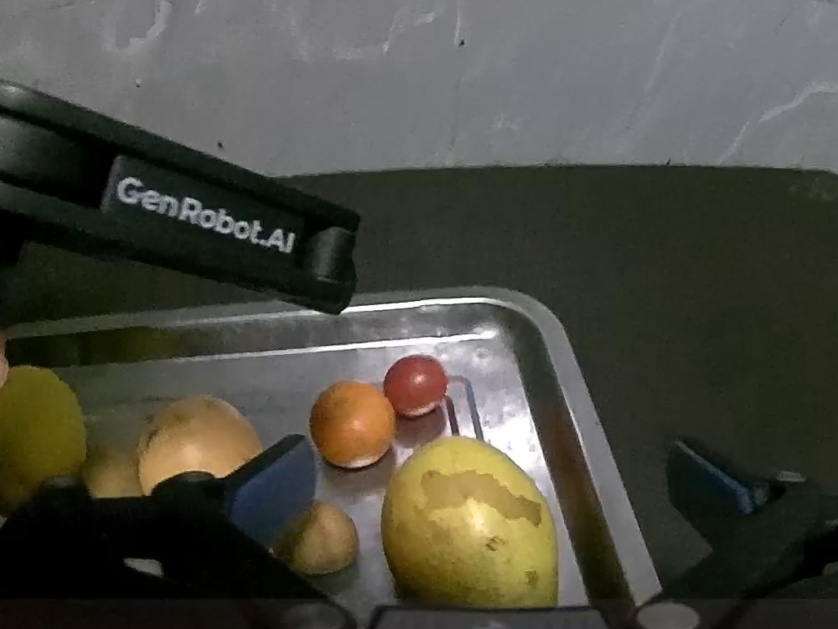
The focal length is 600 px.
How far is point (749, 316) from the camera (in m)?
0.300
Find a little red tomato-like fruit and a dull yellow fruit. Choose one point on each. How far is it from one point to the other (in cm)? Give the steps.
Little red tomato-like fruit: pixel (414, 383), depth: about 22.4 cm
Dull yellow fruit: pixel (21, 436), depth: about 15.3 cm
Gap across the image: about 13.1 cm
Depth gap = 22.4 - 15.3 = 7.1 cm
Straight-line distance = sqrt(gap across the image^2 + depth gap^2) = sqrt(13.1^2 + 7.1^2) = 14.9 cm
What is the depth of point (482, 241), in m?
0.333
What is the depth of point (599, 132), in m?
0.398
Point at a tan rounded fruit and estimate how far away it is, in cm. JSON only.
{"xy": [200, 441], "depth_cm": 17.5}
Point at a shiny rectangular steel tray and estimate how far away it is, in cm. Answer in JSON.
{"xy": [571, 383], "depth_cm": 24.0}
